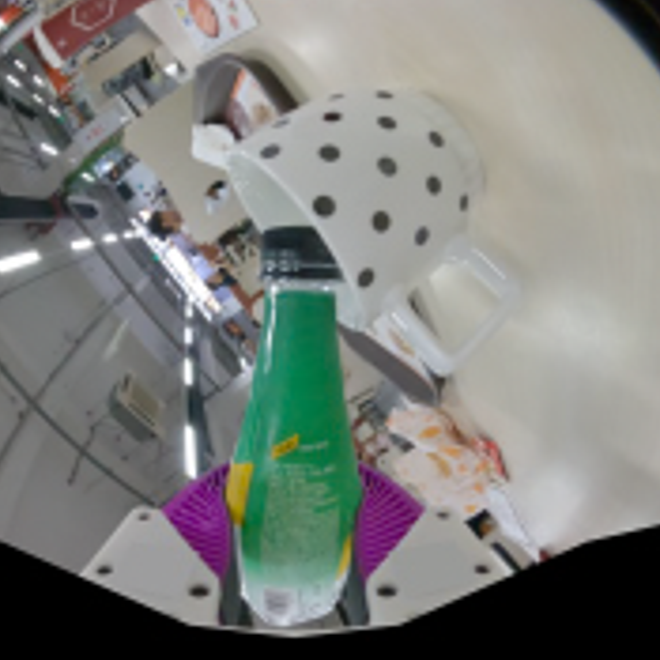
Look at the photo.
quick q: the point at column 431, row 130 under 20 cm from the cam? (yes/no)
Yes
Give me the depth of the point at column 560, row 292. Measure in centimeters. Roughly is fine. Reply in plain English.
Its depth is about 12 cm.
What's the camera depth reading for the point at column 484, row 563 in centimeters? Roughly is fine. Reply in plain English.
6 cm from the camera.
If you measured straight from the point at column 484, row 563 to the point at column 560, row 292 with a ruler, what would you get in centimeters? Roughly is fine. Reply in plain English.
Approximately 11 cm.
